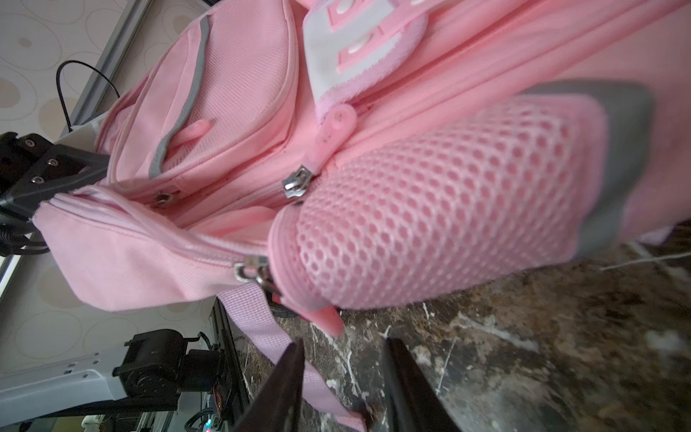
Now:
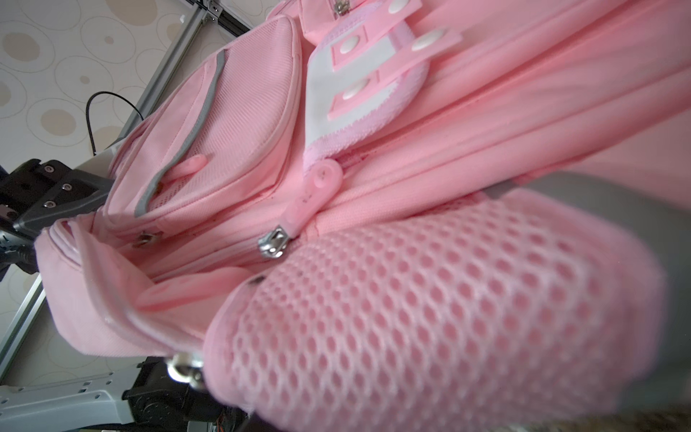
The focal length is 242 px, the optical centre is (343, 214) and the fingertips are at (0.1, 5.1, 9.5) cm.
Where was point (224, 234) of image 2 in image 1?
[244, 185]
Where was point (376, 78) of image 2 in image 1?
[379, 32]
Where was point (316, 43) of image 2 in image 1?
[308, 5]
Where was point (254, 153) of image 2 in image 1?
[266, 109]
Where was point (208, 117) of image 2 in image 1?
[202, 84]
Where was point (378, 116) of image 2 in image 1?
[386, 63]
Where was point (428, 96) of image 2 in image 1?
[427, 46]
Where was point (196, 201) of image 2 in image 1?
[213, 157]
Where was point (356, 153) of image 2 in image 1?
[363, 103]
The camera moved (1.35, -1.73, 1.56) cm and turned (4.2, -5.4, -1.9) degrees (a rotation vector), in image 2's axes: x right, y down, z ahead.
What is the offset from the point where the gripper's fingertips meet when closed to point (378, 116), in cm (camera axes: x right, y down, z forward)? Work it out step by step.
Same point in image 1: (386, 63)
Lens distortion: small, but non-square pixels can throw off triangulation
Estimated depth: about 9.1 cm
Right of the camera: about 1.3 cm
Down from the camera: about -3.5 cm
From the fingertips = (right, down, depth) - fingertips = (1.3, -3.5, 9.1) - (0.1, 5.1, 9.5) = (1.2, -8.6, -0.4) cm
Between the fingers? no
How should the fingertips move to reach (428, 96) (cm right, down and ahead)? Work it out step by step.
Same point in image 1: (427, 46)
Lens distortion: small, but non-square pixels can throw off triangulation
Estimated depth: about 9.2 cm
Right of the camera: about 3.2 cm
Down from the camera: about -4.2 cm
From the fingertips = (right, down, depth) - fingertips = (3.2, -4.2, 9.2) - (0.1, 5.1, 9.5) = (3.1, -9.3, -0.3) cm
Between the fingers? no
